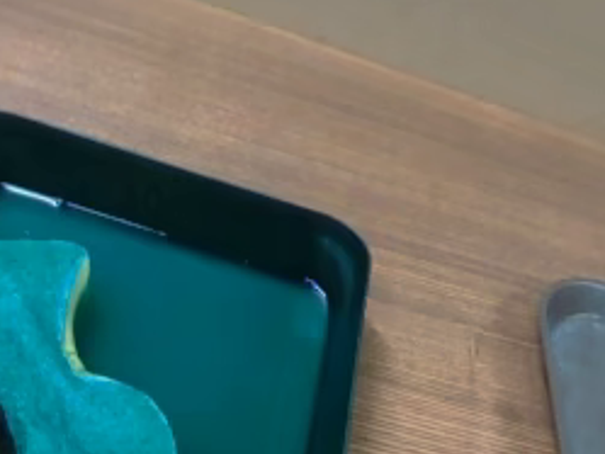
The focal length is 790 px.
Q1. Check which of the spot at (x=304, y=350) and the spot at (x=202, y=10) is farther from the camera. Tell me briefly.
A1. The spot at (x=202, y=10), I'd say.

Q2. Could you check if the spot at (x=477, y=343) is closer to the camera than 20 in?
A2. yes

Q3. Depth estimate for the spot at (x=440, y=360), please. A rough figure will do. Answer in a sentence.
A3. The depth is 14 in.

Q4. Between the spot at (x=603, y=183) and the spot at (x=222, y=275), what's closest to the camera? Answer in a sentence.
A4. It's the spot at (x=222, y=275).

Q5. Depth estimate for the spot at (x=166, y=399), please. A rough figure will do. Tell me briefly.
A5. Maybe 12 in.

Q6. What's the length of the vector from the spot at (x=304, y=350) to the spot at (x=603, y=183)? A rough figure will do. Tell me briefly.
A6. roughly 12 in

